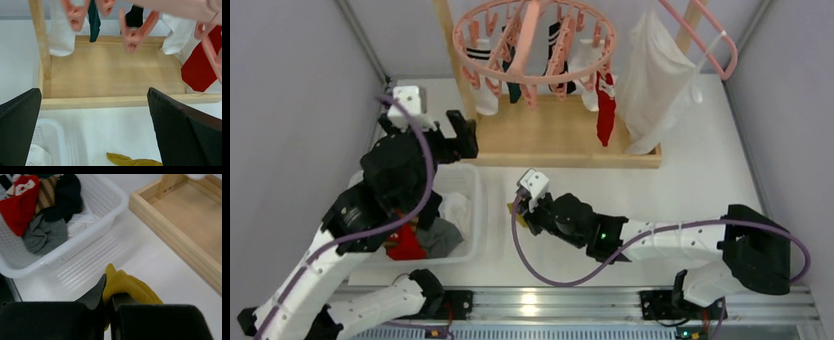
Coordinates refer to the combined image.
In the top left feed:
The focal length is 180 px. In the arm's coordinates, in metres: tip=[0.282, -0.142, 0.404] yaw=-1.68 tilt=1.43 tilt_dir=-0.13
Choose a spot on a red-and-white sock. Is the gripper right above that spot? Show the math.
Red-and-white sock: at (198, 66)
Spot straight below the gripper: (75, 153)
Gap right in the image ≈ 0.268 m
Gap up in the image ≈ 0.164 m
Image right, in the arm's axes = (cos(yaw), sin(yaw)) = (cos(-1.68), sin(-1.68)) = (-0.109, -0.994)
Image up, in the arm's axes = (-sin(yaw), cos(yaw)) = (0.994, -0.109)
Move = gap right · image right + gap up · image up = 0.268 · (-0.109, -0.994) + 0.164 · (0.994, -0.109) = (0.134, -0.284) m
Goal = tip + move = (0.282, -0.142) + (0.134, -0.284) = (0.416, -0.426) m
Length of the move = √(0.134² + (-0.284)²) = 0.314 m
Lined up (within 0.02 m)? 0.314 ≥ 0.02, so no
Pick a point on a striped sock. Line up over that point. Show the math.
Striped sock: at (61, 26)
Spot straight below the gripper: (75, 153)
Gap right in the image ≈ -0.053 m
Gap up in the image ≈ 0.246 m
Image right, in the arm's axes = (cos(yaw), sin(yaw)) = (cos(-1.68), sin(-1.68)) = (-0.109, -0.994)
Image up, in the arm's axes = (-sin(yaw), cos(yaw)) = (0.994, -0.109)
Move = gap right · image right + gap up · image up = -0.053 · (-0.109, -0.994) + 0.246 · (0.994, -0.109) = (0.250, 0.026) m
Goal = tip + move = (0.282, -0.142) + (0.250, 0.026) = (0.532, -0.116) m
Length of the move = √(0.250² + 0.026²) = 0.251 m
Already lined up (within 0.02 m)? 0.251 ≥ 0.02, so no
